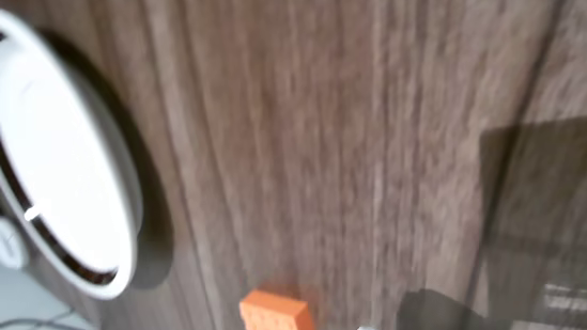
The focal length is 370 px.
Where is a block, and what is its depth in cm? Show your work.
Location: (279, 319)
Edge pixels: (240, 310), (314, 329)
Size in pixels = √((314 - 240)² + (329 - 310)²) = 76 px
True size ≈ 3.8 cm
Distance from the camera = focal length · true size / size in pixels = 370 · 3.8 / 76 = 18.5 cm
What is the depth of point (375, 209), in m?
0.126
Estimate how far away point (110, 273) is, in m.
0.250
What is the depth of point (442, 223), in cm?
11.4
